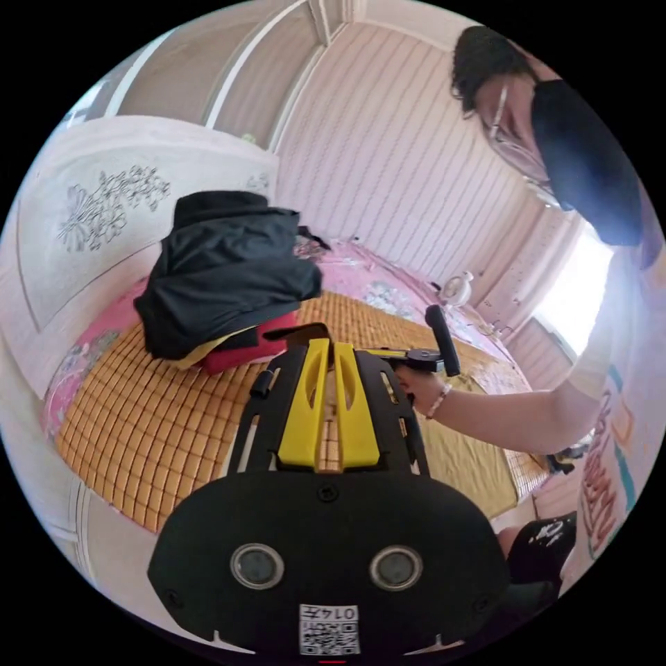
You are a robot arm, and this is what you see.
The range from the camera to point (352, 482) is 49 mm.
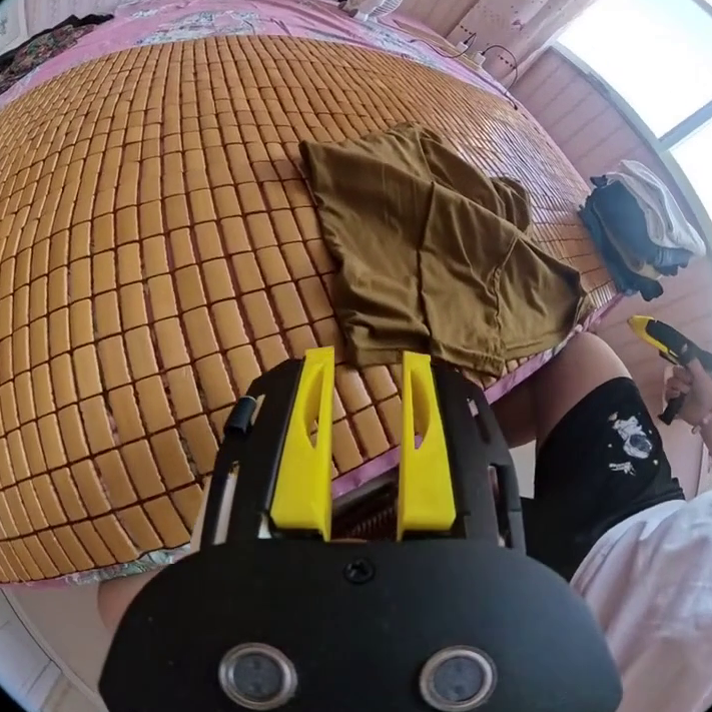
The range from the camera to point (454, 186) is 366 mm.
